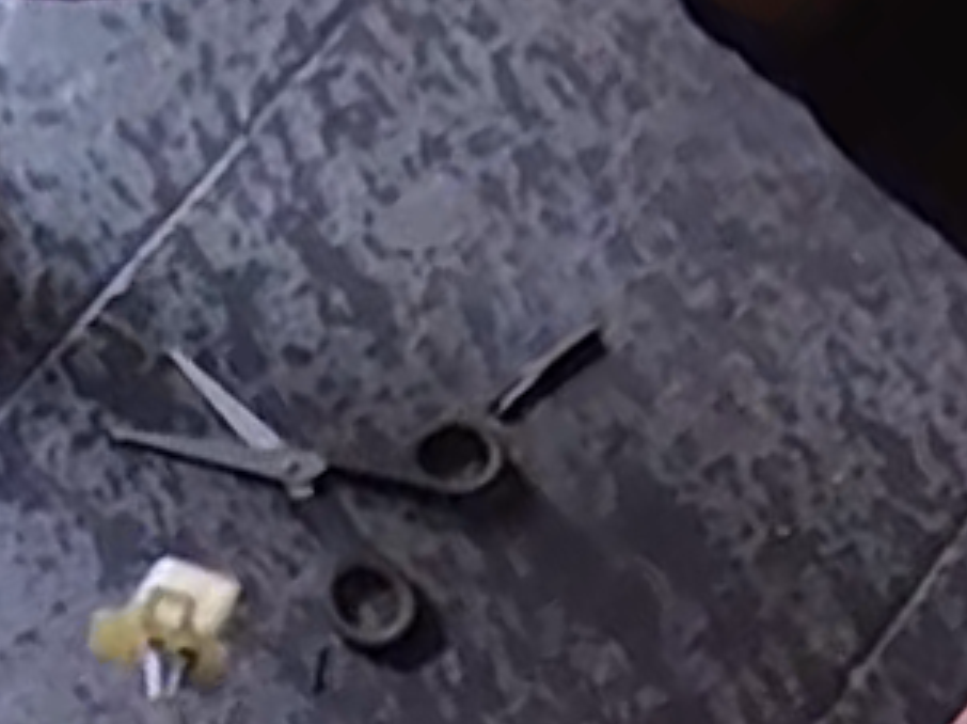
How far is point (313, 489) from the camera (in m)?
0.660
